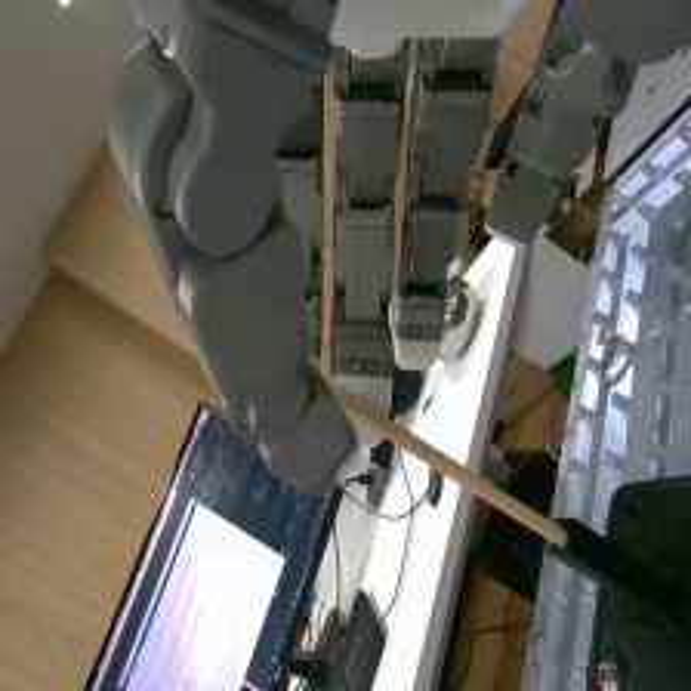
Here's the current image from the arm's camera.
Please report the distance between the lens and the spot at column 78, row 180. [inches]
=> 99.3 inches
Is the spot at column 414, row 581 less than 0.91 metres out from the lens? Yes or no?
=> yes
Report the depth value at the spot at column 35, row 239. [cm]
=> 235.5 centimetres
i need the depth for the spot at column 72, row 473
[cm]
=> 233.9 centimetres
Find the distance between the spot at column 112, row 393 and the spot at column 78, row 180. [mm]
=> 989 millimetres
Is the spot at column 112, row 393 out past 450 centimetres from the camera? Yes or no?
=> no
